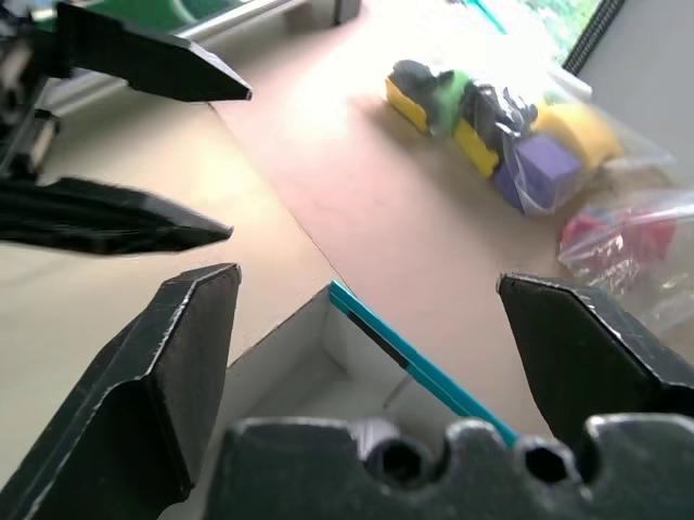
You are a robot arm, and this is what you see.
Question: Of pixel <155, 348> and pixel <536, 293>, which one is farther from the camera?
a: pixel <536, 293> b: pixel <155, 348>
Answer: a

Question: Of pixel <295, 320> and pixel <596, 269>, which one is farther from the camera?
a: pixel <596, 269> b: pixel <295, 320>
Answer: a

Question: Of pixel <438, 161> and pixel <300, 228>, which one is farther from the camera?
a: pixel <438, 161> b: pixel <300, 228>
Answer: a

